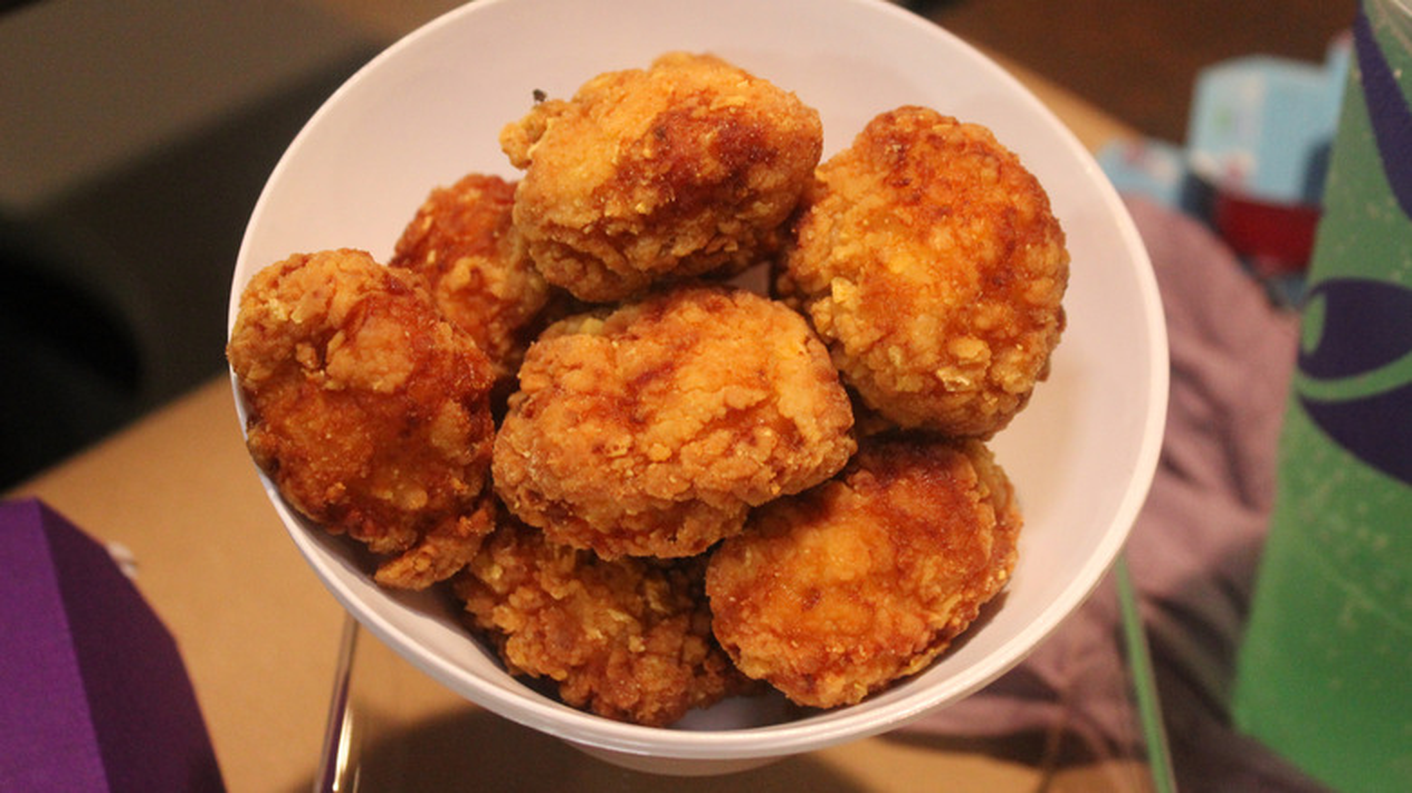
(1) Determine whether the pile of fried nuggets is narrower than 50mm. Yes or no?
Solution: No.
